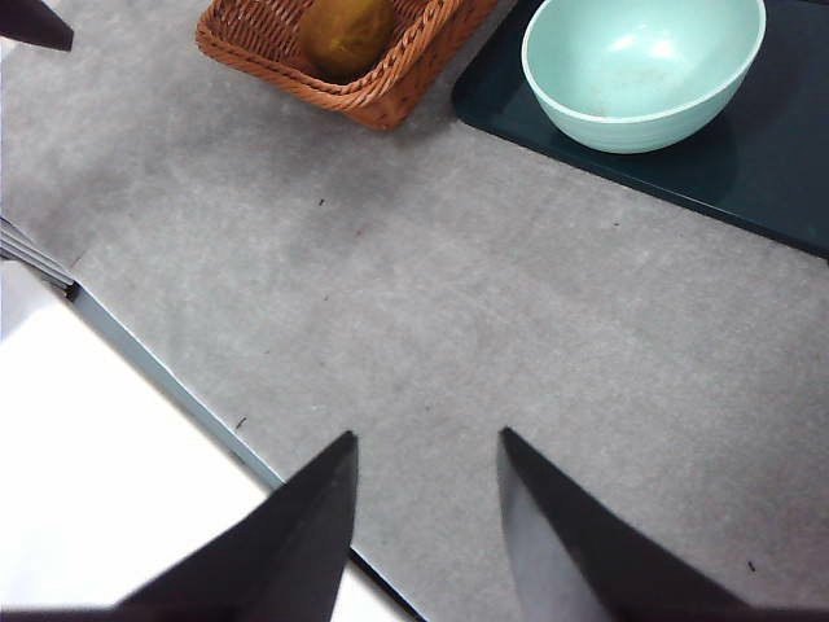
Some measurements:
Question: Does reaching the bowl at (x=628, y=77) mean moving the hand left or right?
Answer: Right

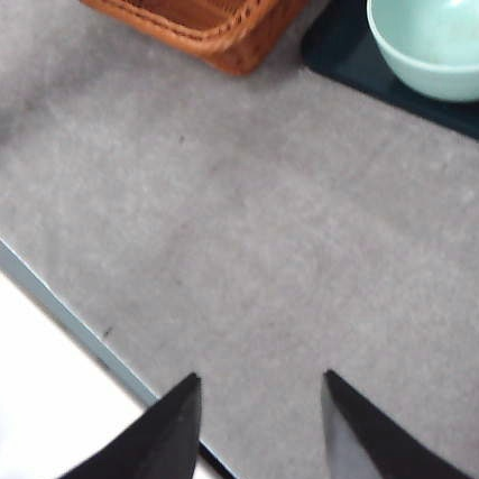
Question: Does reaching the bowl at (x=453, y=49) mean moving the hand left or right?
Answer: Right

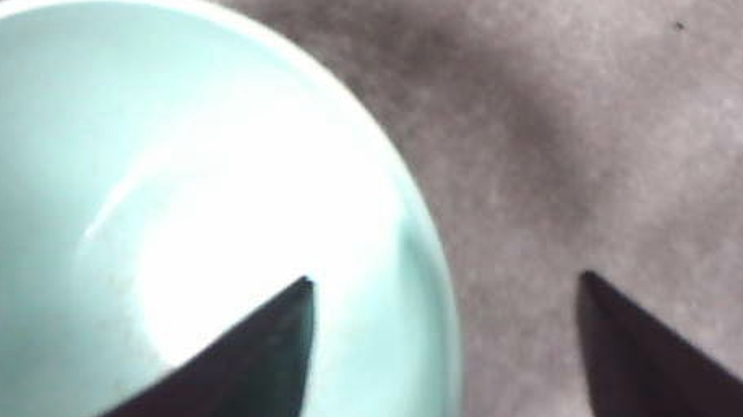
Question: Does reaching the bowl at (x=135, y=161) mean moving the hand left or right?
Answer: Left

